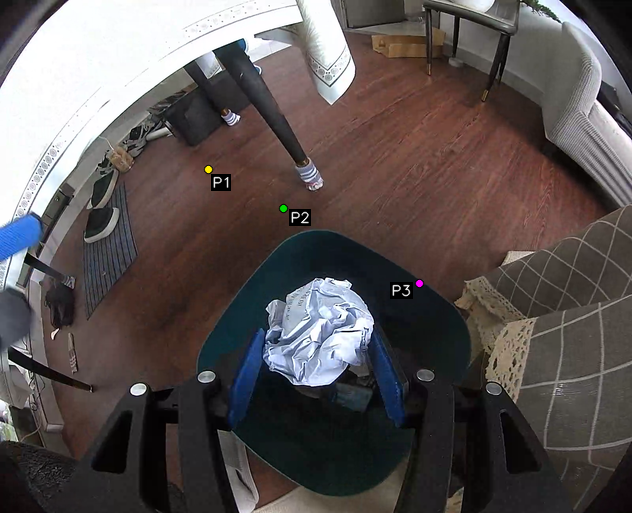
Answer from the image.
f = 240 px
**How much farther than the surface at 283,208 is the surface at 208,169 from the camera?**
12.2 cm

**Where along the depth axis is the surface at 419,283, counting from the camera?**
21.0 cm

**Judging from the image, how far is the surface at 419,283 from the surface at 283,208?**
47.4 cm

